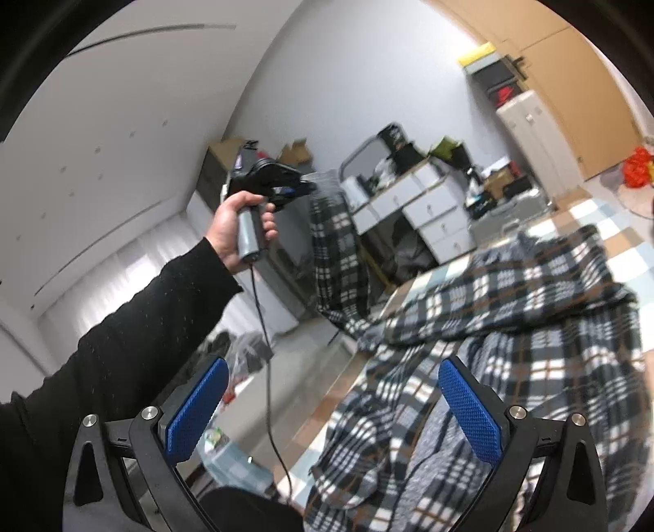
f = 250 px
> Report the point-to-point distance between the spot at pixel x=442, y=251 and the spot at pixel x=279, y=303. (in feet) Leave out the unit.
6.9
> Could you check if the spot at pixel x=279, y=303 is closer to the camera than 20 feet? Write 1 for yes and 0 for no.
1
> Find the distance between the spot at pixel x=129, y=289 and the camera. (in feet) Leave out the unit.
8.1
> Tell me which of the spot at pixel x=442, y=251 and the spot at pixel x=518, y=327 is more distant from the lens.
spot at pixel x=442, y=251
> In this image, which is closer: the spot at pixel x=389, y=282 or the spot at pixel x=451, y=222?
spot at pixel x=451, y=222
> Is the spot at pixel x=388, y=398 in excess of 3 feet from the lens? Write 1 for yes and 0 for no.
0
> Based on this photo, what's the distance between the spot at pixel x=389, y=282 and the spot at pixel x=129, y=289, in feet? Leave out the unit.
10.3
